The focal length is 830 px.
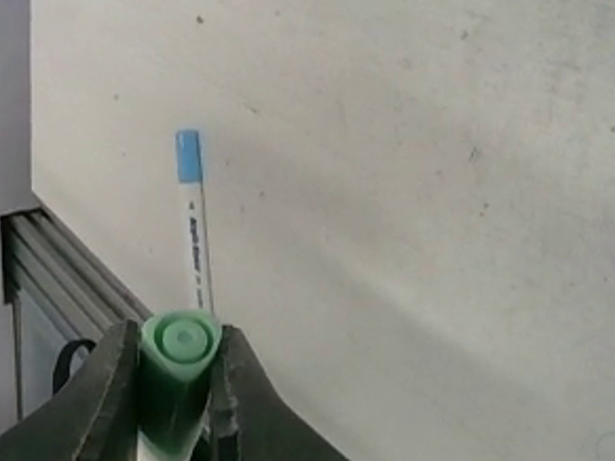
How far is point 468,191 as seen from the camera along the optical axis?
0.330m

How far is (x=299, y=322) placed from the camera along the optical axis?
43.3 cm

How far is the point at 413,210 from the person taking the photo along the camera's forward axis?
1.165 feet

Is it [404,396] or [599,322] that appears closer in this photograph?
[599,322]

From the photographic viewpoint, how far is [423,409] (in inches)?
14.59

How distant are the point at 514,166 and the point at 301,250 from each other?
0.139 meters

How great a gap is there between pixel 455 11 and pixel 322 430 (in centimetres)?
22.2

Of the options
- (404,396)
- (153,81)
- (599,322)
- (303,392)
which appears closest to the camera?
(599,322)

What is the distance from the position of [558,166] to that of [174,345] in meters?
0.205

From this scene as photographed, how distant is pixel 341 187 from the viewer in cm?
38.9

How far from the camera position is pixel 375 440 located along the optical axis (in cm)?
40.1

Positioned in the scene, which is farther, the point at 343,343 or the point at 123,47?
the point at 123,47

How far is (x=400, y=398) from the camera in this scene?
0.381m

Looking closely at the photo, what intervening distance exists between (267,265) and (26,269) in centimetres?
40.3

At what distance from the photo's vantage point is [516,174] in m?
0.311

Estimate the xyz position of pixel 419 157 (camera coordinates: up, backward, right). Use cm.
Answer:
(3.0, -34.7, 4.5)

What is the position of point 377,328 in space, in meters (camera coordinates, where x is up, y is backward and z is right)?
(-0.045, -0.386, 0.031)

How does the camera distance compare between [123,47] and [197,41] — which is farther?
[123,47]

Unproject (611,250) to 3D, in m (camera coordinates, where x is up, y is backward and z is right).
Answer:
(-0.007, -0.287, 0.100)

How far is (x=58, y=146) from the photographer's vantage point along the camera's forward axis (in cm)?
64.8

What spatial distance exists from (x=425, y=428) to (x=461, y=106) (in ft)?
0.467

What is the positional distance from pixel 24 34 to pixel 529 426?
0.558 meters

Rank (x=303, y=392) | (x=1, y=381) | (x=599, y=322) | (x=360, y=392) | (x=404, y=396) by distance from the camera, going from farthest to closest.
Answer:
(x=1, y=381), (x=303, y=392), (x=360, y=392), (x=404, y=396), (x=599, y=322)
